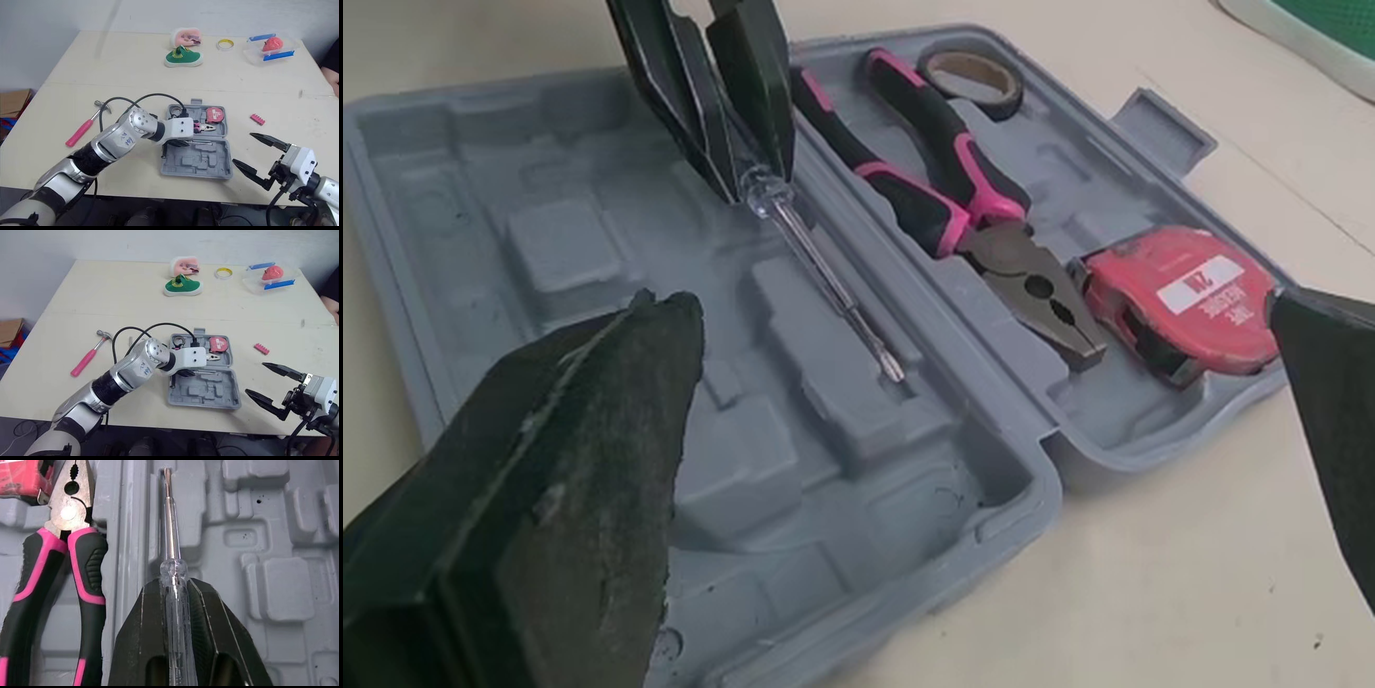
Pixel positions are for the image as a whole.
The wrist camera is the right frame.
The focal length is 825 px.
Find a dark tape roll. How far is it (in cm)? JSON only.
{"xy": [971, 73], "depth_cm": 33.5}
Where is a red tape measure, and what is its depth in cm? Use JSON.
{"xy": [1182, 302], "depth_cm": 24.6}
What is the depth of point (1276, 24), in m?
0.480
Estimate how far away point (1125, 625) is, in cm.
18.9
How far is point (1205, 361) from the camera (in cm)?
23.3
